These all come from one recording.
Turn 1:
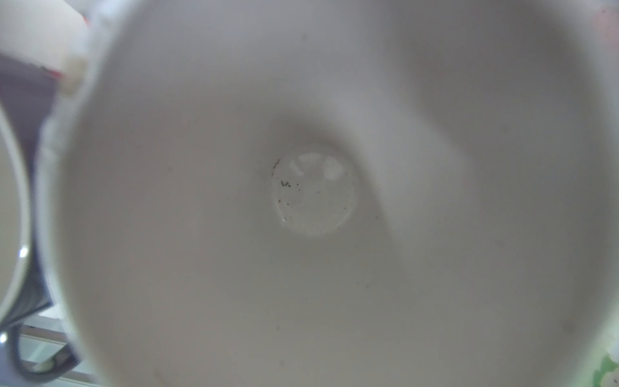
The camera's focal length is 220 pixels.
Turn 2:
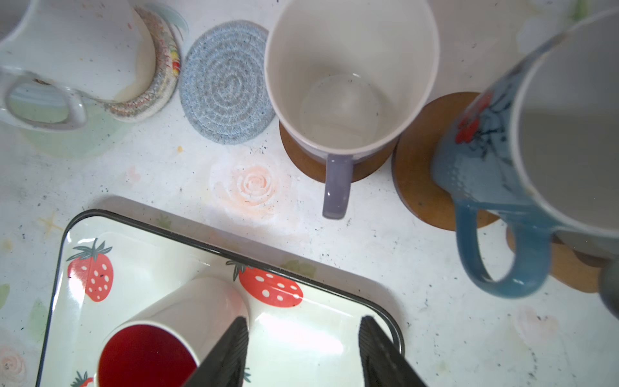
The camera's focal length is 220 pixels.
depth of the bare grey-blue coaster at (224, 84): 21.1 cm.
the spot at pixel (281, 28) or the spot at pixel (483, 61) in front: The spot at pixel (281, 28).
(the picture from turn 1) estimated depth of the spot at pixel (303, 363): 7.3 cm.
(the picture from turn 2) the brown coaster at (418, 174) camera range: 18.9 cm.
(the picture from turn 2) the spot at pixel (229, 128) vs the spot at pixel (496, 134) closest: The spot at pixel (496, 134).
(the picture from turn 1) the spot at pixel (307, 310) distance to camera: 9.2 cm.
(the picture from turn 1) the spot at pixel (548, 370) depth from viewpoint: 5.5 cm.
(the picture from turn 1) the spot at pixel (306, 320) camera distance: 8.7 cm.
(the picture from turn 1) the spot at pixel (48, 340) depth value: 17.0 cm.
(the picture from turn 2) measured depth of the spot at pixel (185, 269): 22.6 cm.
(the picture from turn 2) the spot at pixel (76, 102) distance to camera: 18.2 cm.
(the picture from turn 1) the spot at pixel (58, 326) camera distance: 16.7 cm.
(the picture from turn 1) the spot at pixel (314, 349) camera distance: 7.2 cm.
